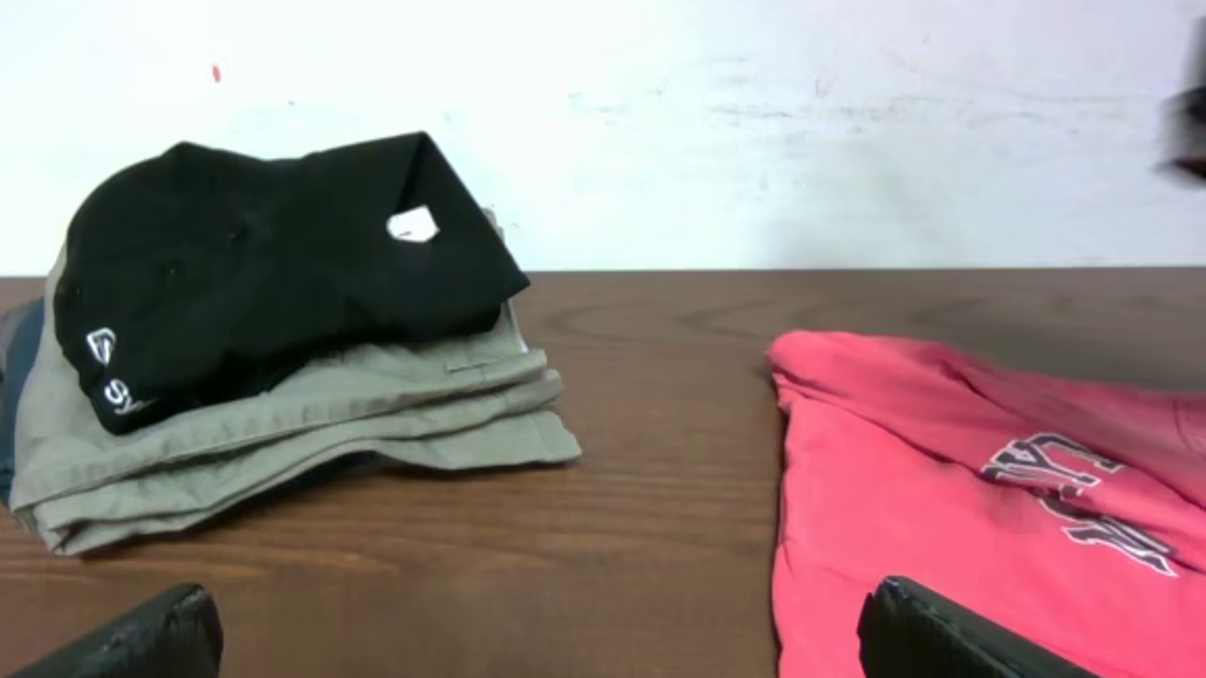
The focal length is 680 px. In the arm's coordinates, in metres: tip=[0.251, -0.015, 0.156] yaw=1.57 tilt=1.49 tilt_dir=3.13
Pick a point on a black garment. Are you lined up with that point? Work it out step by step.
Black garment: at (238, 268)
Spot straight below the gripper: below the image
Error right in the image ≈ -0.148 m
Error up in the image ≈ 0.252 m
Image right, in the arm's axes = (cos(yaw), sin(yaw)) = (cos(1.57), sin(1.57)) = (0.001, 1.000)
Image up, in the arm's axes = (-sin(yaw), cos(yaw)) = (-1.000, 0.001)
Move = error right × image right + error up × image up = -0.148 × (0.001, 1.000) + 0.252 × (-1.000, 0.001) = (-0.252, -0.148) m
Goal = tip + move = (0.251, -0.015) + (-0.252, -0.148) = (-0.001, -0.163) m
Length of the move = √((-0.252)² + (-0.148)²) = 0.292 m
Lined up (within 0.02 m)? 0.292 ≥ 0.02, so no
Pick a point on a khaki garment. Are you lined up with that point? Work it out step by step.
Khaki garment: at (428, 405)
Spot straight below the gripper: below the image
Error right in the image ≈ -0.053 m
Error up in the image ≈ 0.232 m
Image right, in the arm's axes = (cos(yaw), sin(yaw)) = (cos(1.57), sin(1.57)) = (0.001, 1.000)
Image up, in the arm's axes = (-sin(yaw), cos(yaw)) = (-1.000, 0.001)
Move = error right × image right + error up × image up = -0.053 × (0.001, 1.000) + 0.232 × (-1.000, 0.001) = (-0.232, -0.053) m
Goal = tip + move = (0.251, -0.015) + (-0.232, -0.053) = (0.019, -0.068) m
Length of the move = √((-0.232)² + (-0.053)²) = 0.238 m
Lined up (within 0.02 m)? 0.238 ≥ 0.02, so no
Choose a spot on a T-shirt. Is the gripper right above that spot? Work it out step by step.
T-shirt: at (994, 482)
Spot straight below the gripper: below the image
Error right in the image ≈ 0.261 m
Error up in the image ≈ 0.228 m
Image right, in the arm's axes = (cos(yaw), sin(yaw)) = (cos(1.57), sin(1.57)) = (0.001, 1.000)
Image up, in the arm's axes = (-sin(yaw), cos(yaw)) = (-1.000, 0.001)
Move = error right × image right + error up × image up = 0.261 × (0.001, 1.000) + 0.228 × (-1.000, 0.001) = (-0.228, 0.261) m
Goal = tip + move = (0.251, -0.015) + (-0.228, 0.261) = (0.023, 0.246) m
Length of the move = √((-0.228)² + 0.261²) = 0.347 m
Lined up (within 0.02 m)? 0.347 ≥ 0.02, so no
